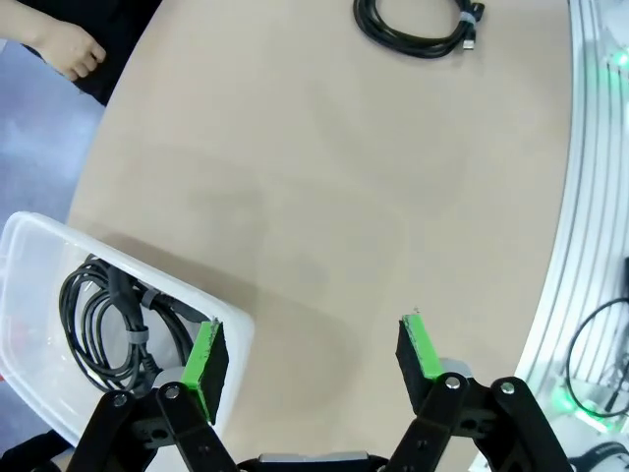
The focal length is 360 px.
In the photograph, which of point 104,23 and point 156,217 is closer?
point 156,217

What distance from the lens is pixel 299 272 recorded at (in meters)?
0.37

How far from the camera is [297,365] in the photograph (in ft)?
1.18

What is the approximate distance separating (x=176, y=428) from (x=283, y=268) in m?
0.29

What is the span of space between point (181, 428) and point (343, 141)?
0.34m

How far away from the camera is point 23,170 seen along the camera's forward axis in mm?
1578

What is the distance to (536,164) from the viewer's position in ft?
1.10

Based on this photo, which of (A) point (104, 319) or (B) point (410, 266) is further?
(A) point (104, 319)

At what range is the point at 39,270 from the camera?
364 mm

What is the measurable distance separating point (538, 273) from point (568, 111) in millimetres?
203

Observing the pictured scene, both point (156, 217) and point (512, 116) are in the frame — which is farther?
point (156, 217)

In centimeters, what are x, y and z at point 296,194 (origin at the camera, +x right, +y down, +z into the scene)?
(-1.9, -5.0, 37.3)

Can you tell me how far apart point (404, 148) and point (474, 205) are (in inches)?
3.70

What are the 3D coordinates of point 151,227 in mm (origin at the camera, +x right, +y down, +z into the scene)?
(-194, -17, 398)

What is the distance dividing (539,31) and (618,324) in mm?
470

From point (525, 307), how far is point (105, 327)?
1.614ft

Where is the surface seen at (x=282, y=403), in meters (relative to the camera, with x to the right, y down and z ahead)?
(-0.034, 0.174, 0.357)

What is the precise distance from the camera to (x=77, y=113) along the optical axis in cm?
152.5

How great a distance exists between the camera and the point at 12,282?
324 millimetres

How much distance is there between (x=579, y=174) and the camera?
0.46 m

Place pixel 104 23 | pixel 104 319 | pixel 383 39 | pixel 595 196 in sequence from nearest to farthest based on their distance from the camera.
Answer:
pixel 383 39 < pixel 104 319 < pixel 595 196 < pixel 104 23

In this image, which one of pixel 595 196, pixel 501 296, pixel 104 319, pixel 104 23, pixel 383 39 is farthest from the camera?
pixel 104 23

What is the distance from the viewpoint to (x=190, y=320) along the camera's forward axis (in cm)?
33.8
